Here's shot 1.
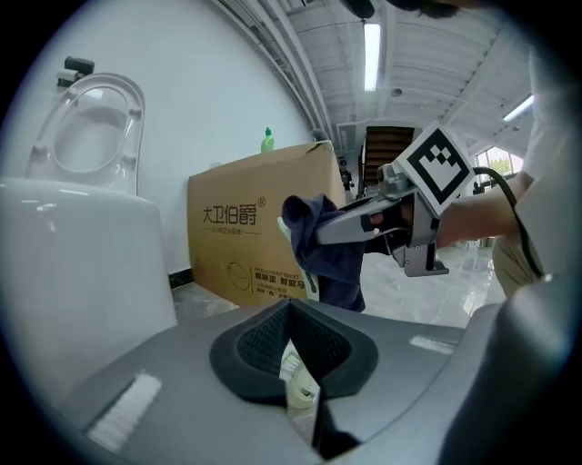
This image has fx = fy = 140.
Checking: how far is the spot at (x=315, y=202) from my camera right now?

~156 mm

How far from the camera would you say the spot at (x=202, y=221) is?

~607 mm

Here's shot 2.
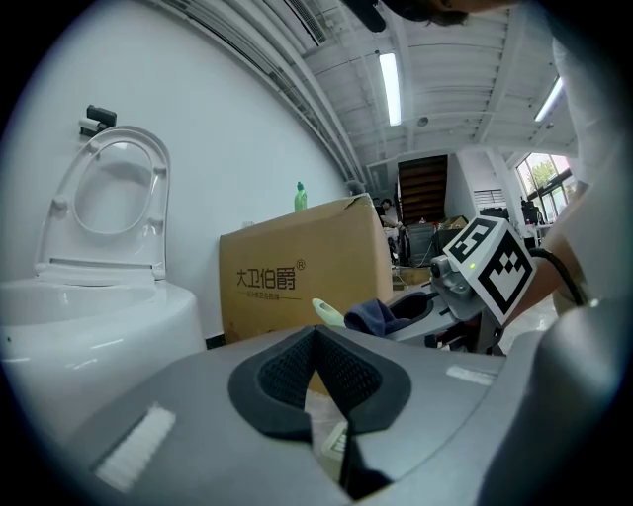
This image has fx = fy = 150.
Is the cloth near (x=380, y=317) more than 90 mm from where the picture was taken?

yes

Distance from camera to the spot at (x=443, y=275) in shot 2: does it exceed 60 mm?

yes

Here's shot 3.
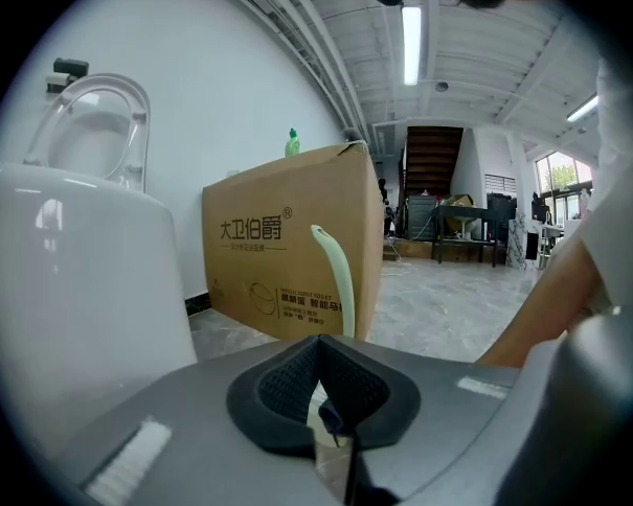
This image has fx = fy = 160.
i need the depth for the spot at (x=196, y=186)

~650 mm

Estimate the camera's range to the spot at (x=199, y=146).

~614 mm

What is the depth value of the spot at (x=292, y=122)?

~1314 mm

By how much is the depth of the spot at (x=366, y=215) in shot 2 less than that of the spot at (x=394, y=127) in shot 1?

1983 mm

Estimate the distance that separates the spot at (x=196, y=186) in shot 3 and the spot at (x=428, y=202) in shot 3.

~3194 mm

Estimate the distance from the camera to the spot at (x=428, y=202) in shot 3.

~2408 mm

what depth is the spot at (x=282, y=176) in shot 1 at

~415 mm

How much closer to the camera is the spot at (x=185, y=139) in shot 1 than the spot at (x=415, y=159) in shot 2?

2035 mm

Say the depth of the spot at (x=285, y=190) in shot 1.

~415 mm

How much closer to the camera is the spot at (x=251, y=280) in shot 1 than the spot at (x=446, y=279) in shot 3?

681 mm

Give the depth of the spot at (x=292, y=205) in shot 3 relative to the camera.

~445 mm

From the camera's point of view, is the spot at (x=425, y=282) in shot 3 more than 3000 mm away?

no

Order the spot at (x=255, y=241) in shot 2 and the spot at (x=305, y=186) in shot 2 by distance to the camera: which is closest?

the spot at (x=255, y=241) in shot 2

